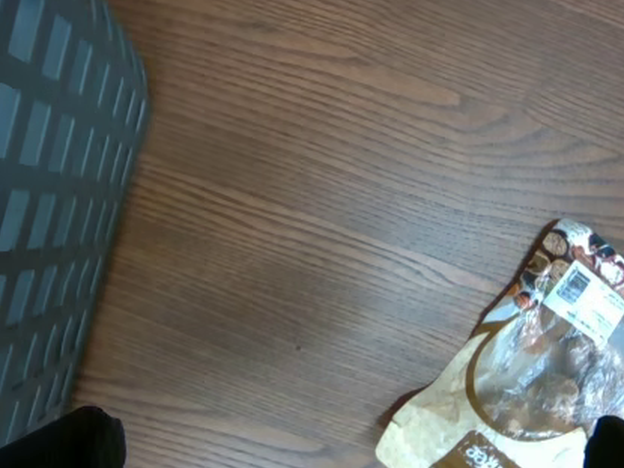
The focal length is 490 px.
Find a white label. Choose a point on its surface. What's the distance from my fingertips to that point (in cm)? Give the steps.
Where the fingertips would meet: pixel (345, 437), depth ≈ 9.5 cm
White label: pixel (584, 300), depth ≈ 34.7 cm
Forward = object depth - fingertip depth = 34.7 - 9.5 = 25.2 cm
Right of the fingertips ≈ 16.8 cm
Down from the fingertips ≈ -0.8 cm
Distance = √(forward² + right² + down²) = √(25.2² + 16.8² + (-0.8)²) = 30.3 cm
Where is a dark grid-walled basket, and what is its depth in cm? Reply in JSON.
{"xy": [9, 97], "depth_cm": 18.0}
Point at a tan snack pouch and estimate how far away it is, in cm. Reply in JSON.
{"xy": [584, 351], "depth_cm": 34.4}
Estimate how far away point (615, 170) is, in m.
0.375
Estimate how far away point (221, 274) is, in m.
0.368
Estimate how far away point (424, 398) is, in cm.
37.8
